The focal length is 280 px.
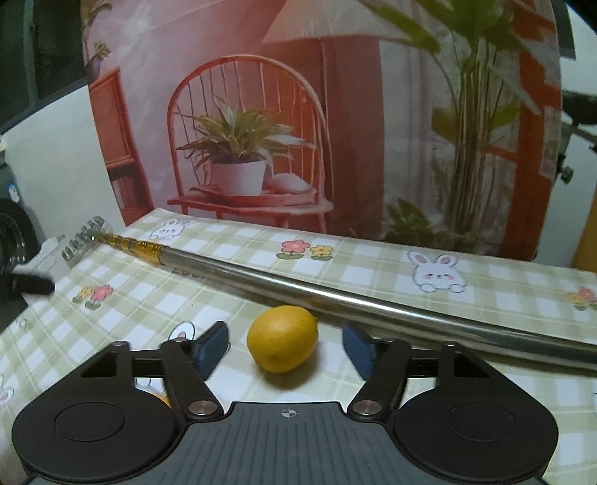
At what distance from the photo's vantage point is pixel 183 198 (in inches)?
28.70

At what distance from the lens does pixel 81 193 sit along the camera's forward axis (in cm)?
106.5

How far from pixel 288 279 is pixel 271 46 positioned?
45.6cm

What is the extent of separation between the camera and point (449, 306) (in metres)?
0.265

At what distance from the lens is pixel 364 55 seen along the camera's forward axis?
387 mm

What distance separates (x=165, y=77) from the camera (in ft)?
1.712

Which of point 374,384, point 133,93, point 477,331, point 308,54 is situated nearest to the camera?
point 374,384

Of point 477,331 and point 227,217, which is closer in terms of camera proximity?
point 477,331

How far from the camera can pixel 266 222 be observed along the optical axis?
0.673m

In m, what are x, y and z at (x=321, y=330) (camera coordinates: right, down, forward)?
(0.034, 0.068, 0.267)

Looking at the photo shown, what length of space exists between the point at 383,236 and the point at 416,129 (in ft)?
0.810

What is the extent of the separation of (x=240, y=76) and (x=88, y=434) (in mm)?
611

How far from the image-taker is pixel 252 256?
39.2cm

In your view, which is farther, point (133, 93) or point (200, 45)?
point (133, 93)

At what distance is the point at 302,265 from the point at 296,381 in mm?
171

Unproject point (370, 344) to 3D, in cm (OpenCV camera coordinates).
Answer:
(3.0, 3.0, 9.4)

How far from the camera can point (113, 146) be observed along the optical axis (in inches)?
26.94

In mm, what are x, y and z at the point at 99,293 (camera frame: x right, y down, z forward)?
(-284, 50, 353)

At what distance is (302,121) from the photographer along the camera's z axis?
19.95 inches

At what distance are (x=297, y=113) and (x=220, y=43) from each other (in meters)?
0.239

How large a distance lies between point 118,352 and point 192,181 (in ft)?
2.231

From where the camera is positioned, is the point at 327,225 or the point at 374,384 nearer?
the point at 374,384

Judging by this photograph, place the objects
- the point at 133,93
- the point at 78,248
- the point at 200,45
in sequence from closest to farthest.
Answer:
1. the point at 200,45
2. the point at 78,248
3. the point at 133,93
